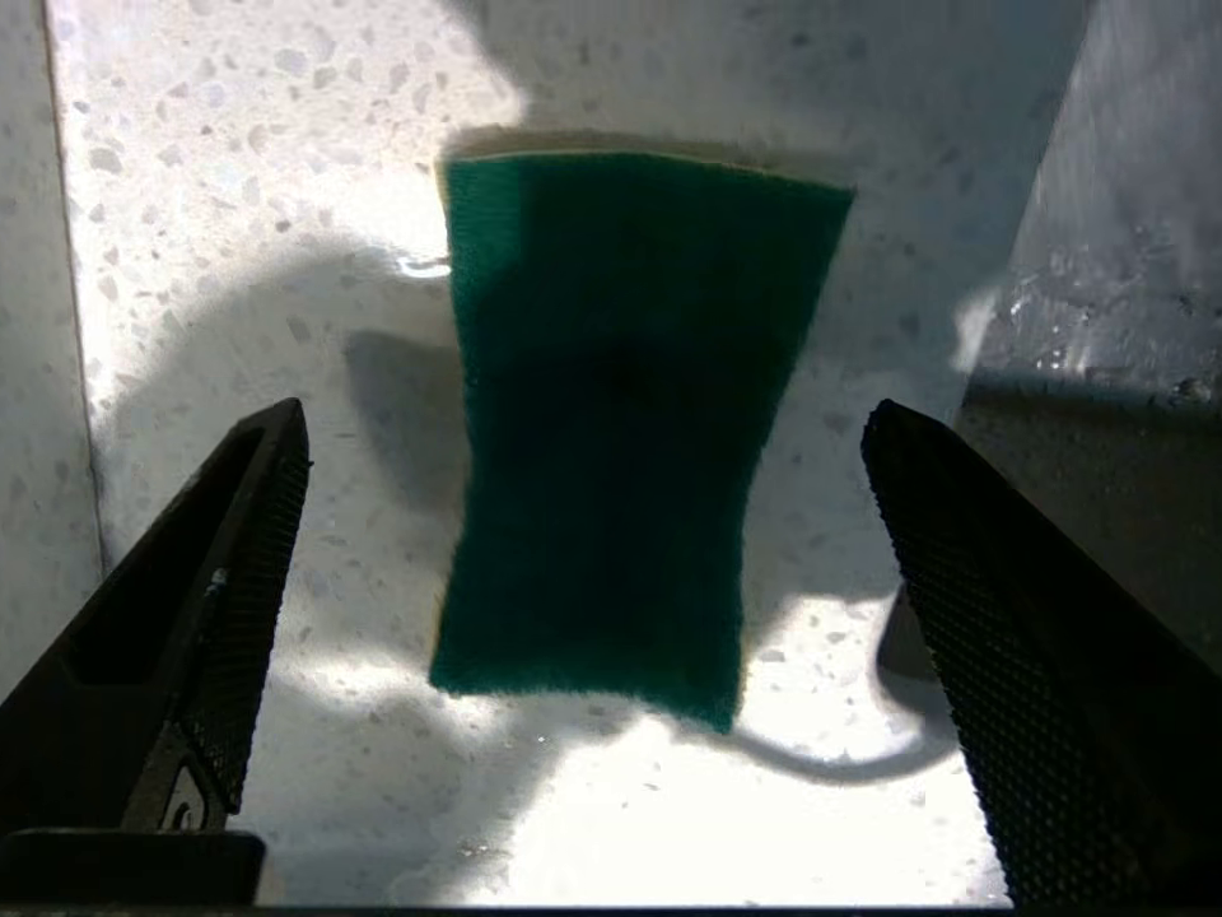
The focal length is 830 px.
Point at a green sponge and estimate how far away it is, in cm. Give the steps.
Pixel: (614, 432)
Opposite edges: (578, 691), (653, 154)
Apparent span = √((653 − 578)² + (691 − 154)²) = 542 px
Physical span ≈ 9.2 cm
Distance from the camera = focal length × physical span ÷ apparent span = 830 × 9.2 ÷ 542 = 14.1 cm
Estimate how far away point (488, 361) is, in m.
0.13
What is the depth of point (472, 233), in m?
0.12
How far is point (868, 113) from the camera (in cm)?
12.2
